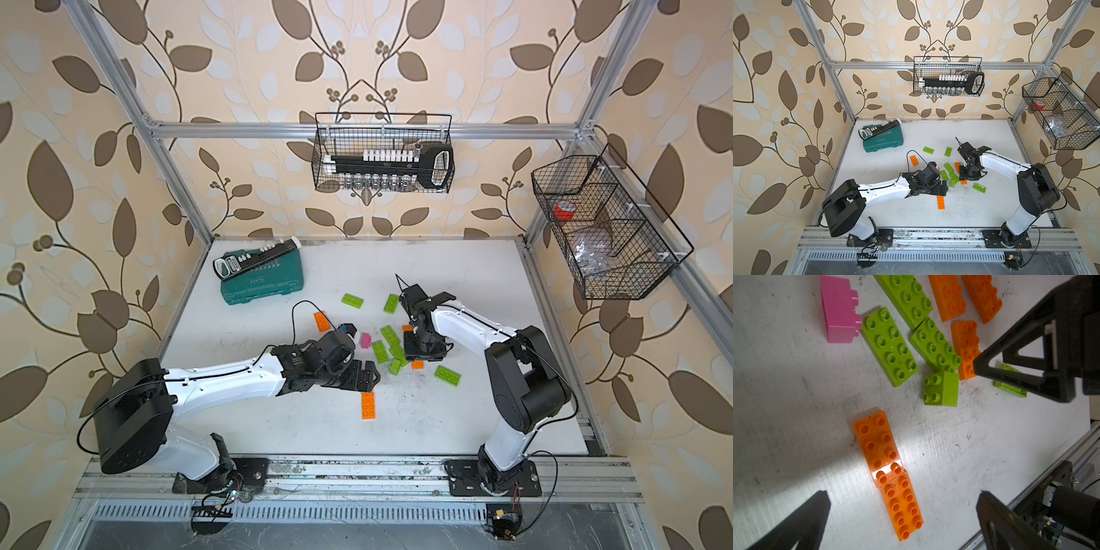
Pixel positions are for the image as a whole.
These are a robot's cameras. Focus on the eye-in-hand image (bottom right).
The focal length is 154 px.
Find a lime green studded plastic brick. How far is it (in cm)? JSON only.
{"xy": [890, 346], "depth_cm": 14.4}
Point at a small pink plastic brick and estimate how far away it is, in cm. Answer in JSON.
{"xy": [840, 311], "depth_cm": 10.6}
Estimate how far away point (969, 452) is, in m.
0.208
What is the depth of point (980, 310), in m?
0.199
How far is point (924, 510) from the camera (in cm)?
18.1
